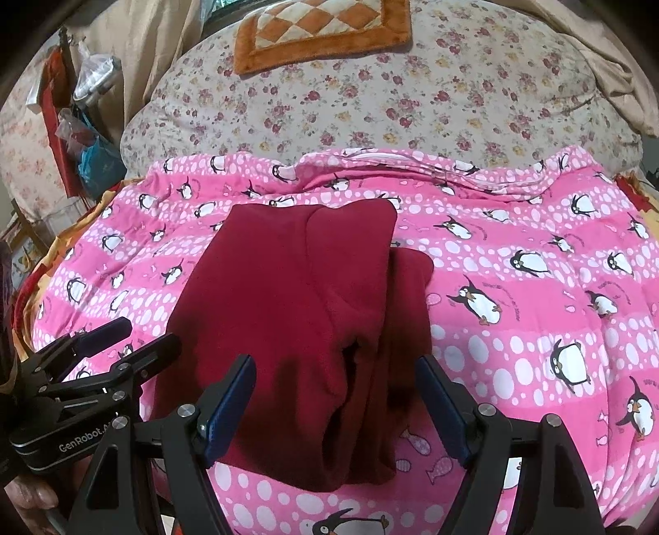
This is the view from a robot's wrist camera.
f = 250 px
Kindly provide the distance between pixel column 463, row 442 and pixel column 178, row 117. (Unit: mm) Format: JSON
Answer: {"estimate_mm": 834}
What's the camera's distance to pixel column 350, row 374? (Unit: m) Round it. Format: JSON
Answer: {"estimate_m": 0.14}
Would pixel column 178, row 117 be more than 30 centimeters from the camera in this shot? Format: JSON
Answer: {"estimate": true}
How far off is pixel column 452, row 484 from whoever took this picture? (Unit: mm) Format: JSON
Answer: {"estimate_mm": 116}
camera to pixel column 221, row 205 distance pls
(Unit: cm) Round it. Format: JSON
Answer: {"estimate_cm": 48}
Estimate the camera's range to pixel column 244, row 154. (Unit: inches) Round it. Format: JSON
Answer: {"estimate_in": 18}
